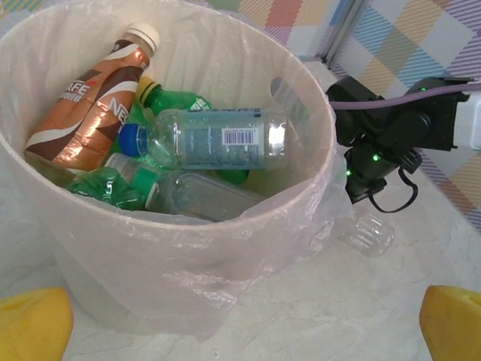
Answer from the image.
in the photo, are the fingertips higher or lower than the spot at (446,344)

The fingertips are higher in the photo.

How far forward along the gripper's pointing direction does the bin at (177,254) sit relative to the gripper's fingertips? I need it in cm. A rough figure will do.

Along where the gripper points, the separation between its tips and the bin at (177,254) is 9 centimetres.

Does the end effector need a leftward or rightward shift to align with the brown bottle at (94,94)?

Aligning the TCP with the brown bottle at (94,94) requires a shift to the left.

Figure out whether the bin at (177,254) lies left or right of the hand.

In this image, the bin at (177,254) sits on the gripper's left.

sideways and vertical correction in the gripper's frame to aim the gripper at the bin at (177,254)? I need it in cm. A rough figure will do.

In the gripper's own frame, pointing the fingers straight at the bin at (177,254) calls for a shift of 4 centimetres left and 5 centimetres down.

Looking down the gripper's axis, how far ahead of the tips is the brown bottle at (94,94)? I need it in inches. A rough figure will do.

For the fingertips to be even with the brown bottle at (94,94), the arm must advance 9 inches.

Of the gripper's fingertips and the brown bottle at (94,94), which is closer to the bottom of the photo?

The gripper's fingertips are closer to the bottom edge than the brown bottle at (94,94).

